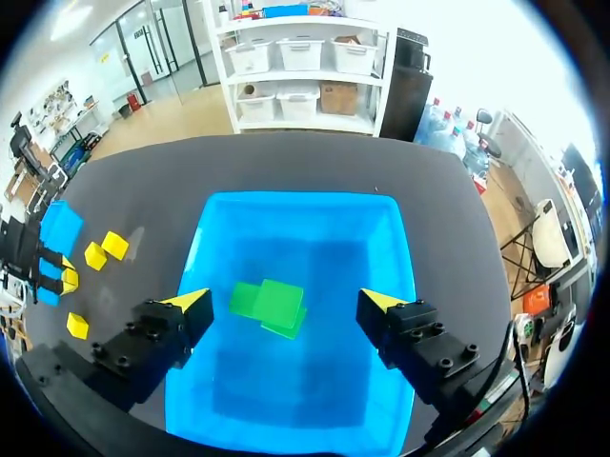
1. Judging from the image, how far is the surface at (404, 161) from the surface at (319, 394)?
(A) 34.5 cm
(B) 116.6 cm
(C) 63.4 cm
A
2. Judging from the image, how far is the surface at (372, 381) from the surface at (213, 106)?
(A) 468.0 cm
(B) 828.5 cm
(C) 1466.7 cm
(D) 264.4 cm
D
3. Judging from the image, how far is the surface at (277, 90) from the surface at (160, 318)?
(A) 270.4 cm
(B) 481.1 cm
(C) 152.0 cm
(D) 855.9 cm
C
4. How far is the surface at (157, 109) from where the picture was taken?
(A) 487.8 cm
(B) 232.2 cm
B
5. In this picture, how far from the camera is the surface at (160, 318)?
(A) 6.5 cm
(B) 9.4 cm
A
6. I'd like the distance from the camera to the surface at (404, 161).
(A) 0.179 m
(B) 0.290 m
B
